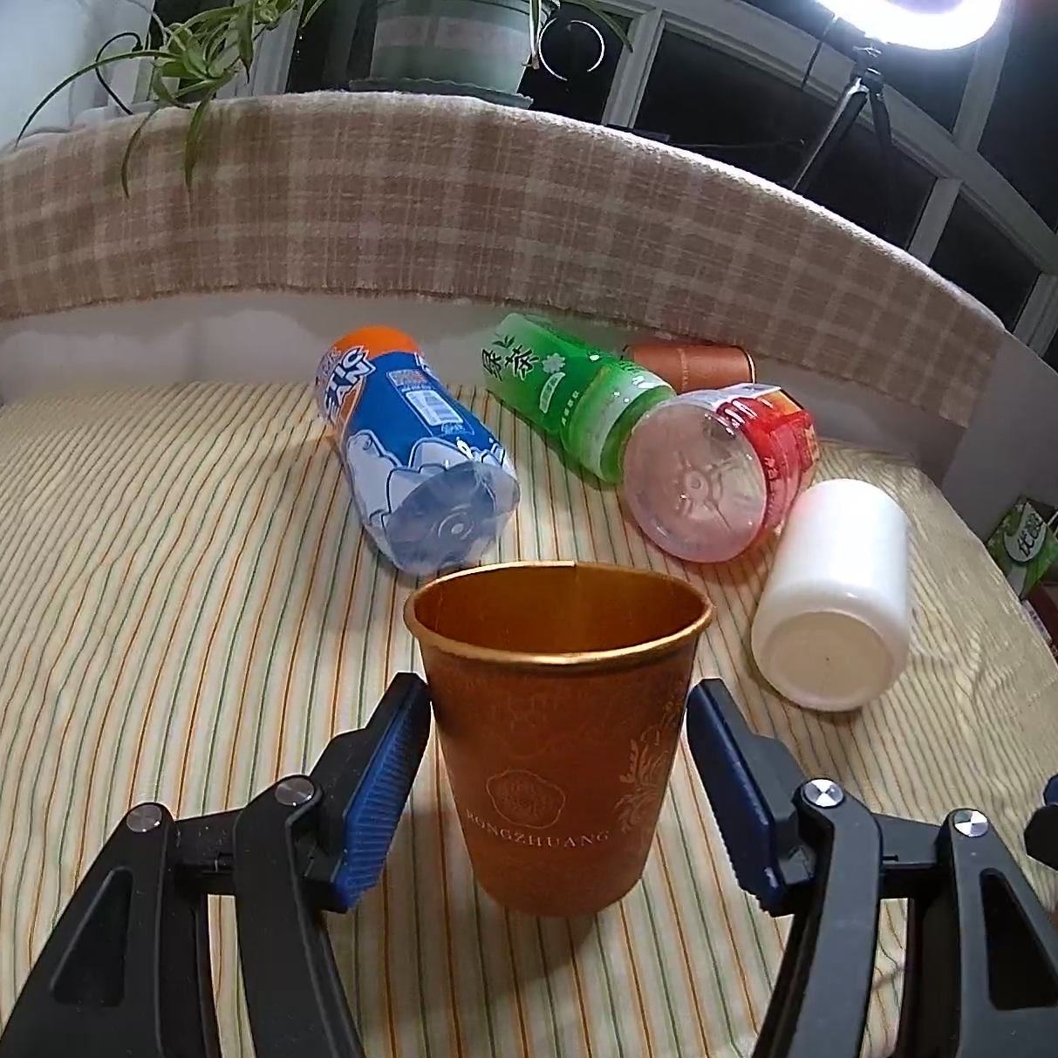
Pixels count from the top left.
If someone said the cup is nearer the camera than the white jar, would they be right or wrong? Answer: right
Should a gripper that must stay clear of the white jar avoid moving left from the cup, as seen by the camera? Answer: no
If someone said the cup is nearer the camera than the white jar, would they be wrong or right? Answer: right
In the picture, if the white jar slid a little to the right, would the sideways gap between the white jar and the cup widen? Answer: yes
